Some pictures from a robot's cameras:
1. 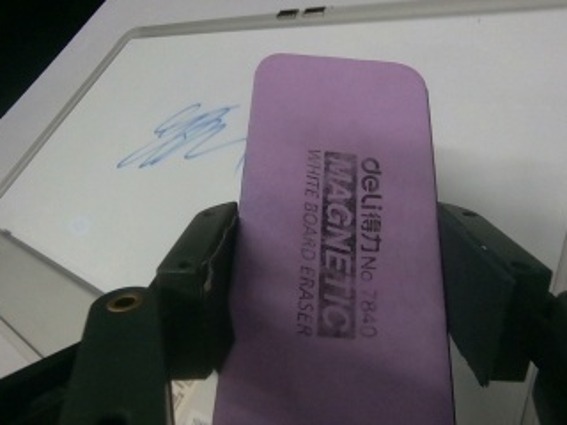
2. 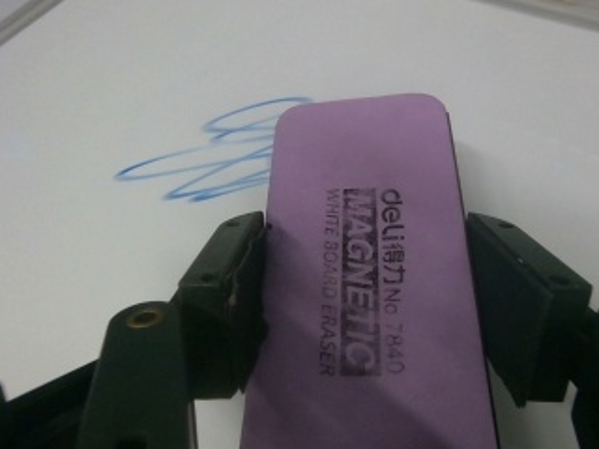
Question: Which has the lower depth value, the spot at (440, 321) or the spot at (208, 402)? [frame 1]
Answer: The spot at (440, 321).

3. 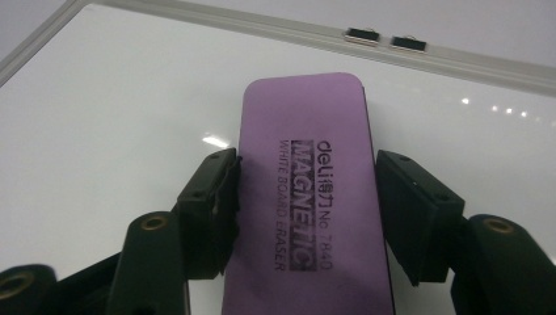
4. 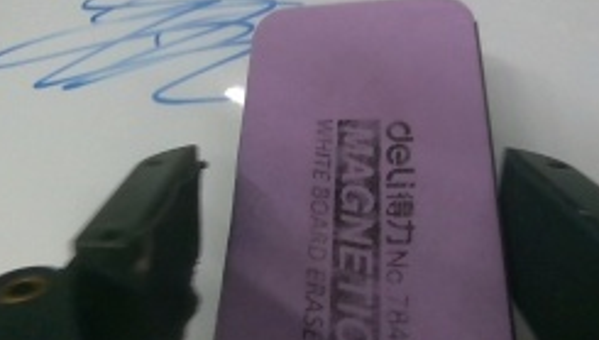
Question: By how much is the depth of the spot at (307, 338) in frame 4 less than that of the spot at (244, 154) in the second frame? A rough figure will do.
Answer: 0.08 m.

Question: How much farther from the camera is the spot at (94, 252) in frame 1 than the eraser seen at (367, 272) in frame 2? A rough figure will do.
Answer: 0.18 m.

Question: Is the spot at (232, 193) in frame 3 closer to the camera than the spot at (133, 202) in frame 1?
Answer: Yes.

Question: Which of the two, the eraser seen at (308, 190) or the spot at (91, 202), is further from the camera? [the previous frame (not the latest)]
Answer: The spot at (91, 202).

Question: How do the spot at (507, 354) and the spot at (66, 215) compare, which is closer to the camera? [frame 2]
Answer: The spot at (507, 354).

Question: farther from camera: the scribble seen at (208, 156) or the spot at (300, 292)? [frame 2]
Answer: The scribble seen at (208, 156).

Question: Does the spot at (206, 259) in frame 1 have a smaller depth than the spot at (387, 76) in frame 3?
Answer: Yes.

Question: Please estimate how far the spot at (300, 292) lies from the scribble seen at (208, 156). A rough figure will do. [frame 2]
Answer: 0.09 m.

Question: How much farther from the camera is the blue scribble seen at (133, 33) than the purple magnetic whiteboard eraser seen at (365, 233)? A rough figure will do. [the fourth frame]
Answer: 0.08 m.

